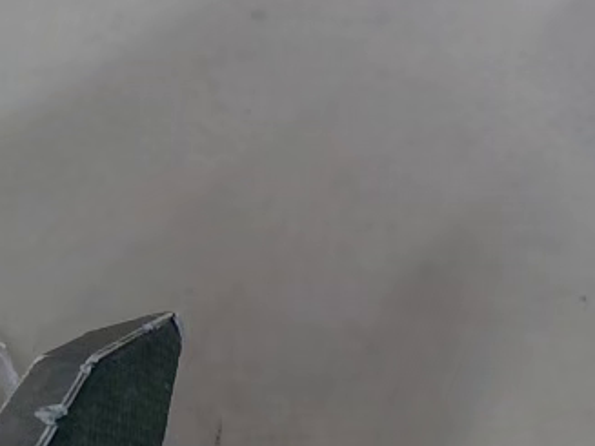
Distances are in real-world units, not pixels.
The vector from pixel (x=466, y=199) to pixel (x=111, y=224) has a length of 9 centimetres.
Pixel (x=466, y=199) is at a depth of 18 centimetres.
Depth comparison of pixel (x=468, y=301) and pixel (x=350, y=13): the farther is pixel (x=350, y=13).
